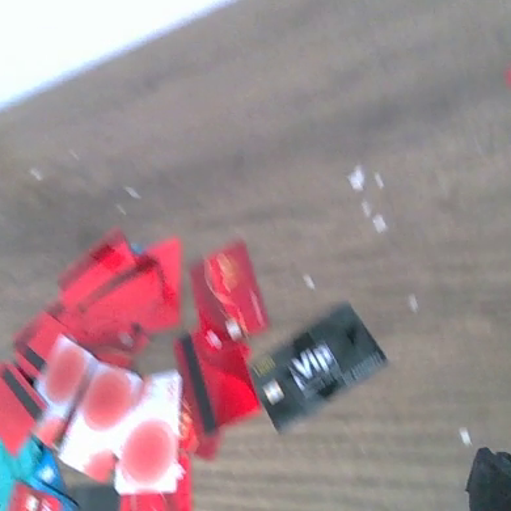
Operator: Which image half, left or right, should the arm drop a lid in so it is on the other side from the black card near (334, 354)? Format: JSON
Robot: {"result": "left"}
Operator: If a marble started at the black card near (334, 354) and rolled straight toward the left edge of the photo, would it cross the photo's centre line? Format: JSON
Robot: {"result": "yes"}
